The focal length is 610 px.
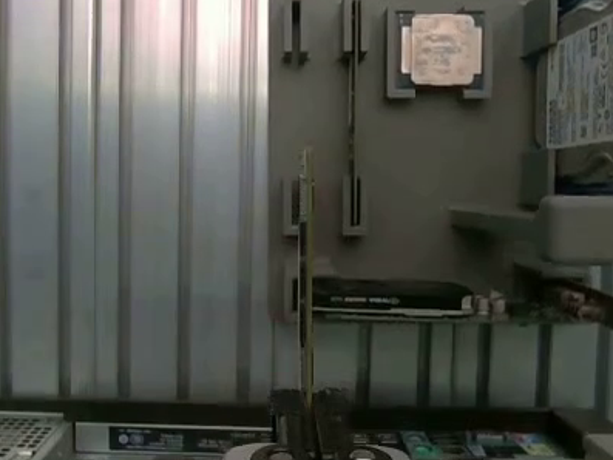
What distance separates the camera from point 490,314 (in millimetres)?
328

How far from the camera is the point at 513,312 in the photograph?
1.083 feet

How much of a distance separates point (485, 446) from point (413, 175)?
0.557ft

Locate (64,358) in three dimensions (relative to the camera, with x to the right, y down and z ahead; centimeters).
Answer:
(-16.0, 8.5, 39.1)

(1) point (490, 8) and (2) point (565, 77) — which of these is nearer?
(2) point (565, 77)

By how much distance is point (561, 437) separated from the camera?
0.38 meters

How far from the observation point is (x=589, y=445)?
353mm

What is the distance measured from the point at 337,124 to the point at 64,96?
177mm

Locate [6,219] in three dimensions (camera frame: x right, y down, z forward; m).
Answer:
(-0.196, -0.007, 0.384)

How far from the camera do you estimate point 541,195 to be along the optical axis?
36.9 cm

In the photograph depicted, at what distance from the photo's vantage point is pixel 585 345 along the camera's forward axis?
1.353ft

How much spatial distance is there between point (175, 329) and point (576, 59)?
0.29 meters

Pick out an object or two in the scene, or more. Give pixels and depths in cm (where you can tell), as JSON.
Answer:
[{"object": "holder", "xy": [423, 181], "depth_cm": 39.0}, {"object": "ram", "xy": [308, 290]}]

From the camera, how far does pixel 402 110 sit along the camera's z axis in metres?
0.39

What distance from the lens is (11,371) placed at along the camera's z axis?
39.0 centimetres

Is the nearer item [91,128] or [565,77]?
[565,77]

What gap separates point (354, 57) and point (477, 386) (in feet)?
0.74

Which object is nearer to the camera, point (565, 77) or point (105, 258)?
point (565, 77)
